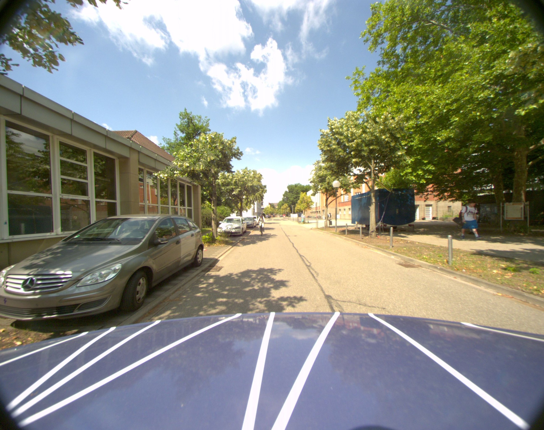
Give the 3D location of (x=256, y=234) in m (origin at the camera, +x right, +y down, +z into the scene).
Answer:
(-1.47, 1.52, 16.97)

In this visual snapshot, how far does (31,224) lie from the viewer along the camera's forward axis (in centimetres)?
604

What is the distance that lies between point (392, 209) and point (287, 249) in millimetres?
8591

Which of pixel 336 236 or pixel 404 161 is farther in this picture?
pixel 336 236

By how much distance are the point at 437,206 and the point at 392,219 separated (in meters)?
24.5

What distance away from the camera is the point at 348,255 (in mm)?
7584

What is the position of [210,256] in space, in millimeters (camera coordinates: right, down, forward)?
(-2619, 1630, 7985)

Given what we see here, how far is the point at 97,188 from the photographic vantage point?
16005 mm

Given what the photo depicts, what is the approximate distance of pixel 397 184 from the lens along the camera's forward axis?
1762 centimetres

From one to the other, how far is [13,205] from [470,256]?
13.2m

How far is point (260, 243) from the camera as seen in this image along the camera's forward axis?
37.8 ft

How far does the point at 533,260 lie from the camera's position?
5502 millimetres

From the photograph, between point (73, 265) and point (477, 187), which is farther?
point (477, 187)

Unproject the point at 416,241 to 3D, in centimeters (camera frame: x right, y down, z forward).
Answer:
(705, 119, 939)

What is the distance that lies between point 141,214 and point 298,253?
26.5 ft

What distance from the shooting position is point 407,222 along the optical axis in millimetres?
12986

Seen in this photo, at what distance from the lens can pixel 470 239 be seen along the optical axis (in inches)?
351

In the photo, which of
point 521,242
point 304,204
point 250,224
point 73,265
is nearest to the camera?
point 73,265

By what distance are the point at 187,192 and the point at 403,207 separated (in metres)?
16.4

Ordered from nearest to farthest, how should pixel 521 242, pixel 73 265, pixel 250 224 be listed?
1. pixel 73 265
2. pixel 521 242
3. pixel 250 224

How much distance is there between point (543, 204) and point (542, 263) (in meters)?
20.4

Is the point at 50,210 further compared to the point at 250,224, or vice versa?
the point at 250,224

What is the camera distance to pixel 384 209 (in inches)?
508
